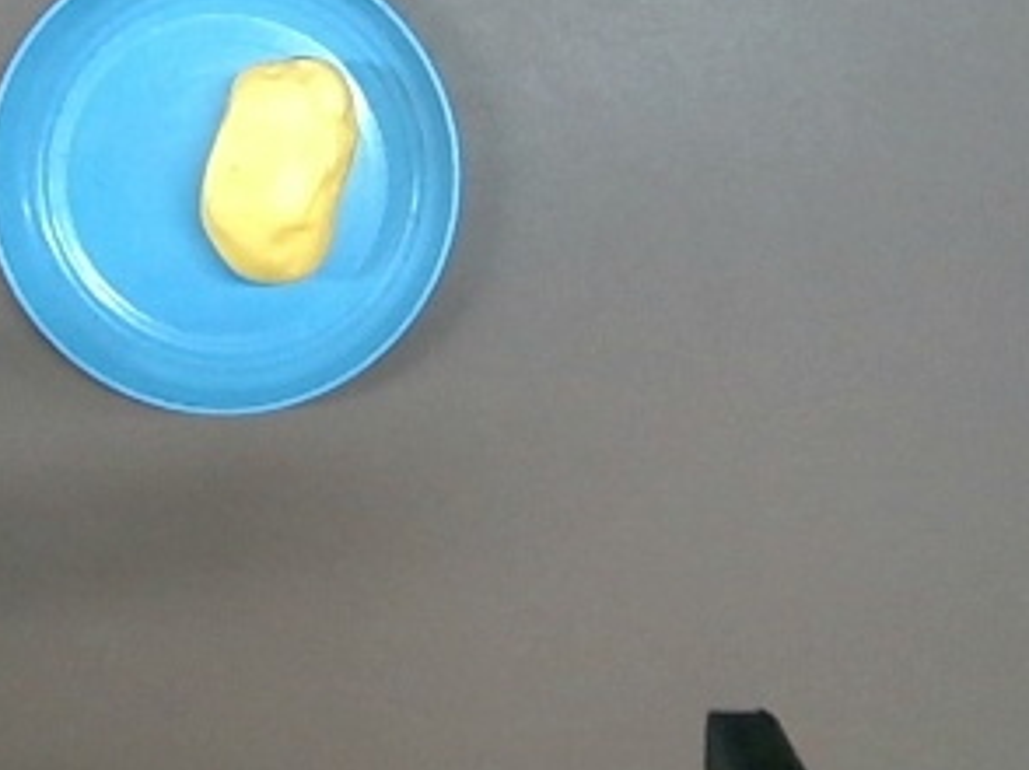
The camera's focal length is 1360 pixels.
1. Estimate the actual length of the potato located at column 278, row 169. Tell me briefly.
Best guess, 0.094 m.
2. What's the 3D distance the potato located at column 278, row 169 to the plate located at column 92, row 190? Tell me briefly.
About 0.087 m apart.
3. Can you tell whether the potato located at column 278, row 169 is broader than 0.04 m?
yes
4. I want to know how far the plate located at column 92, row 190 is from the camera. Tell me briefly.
I'd say 0.578 m.
